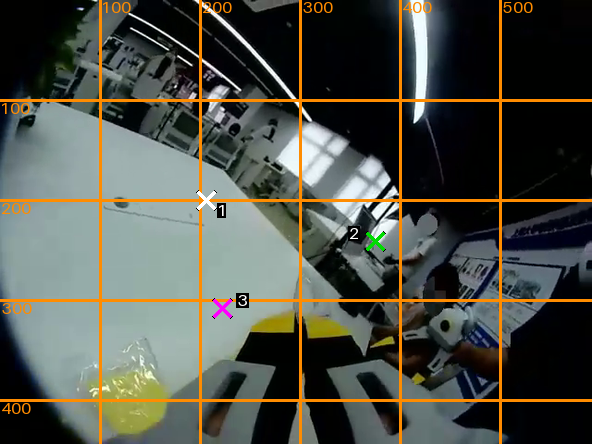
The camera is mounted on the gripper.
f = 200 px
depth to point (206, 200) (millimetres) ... 640
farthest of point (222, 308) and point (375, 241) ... point (375, 241)
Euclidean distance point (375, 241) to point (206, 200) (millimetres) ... 4341
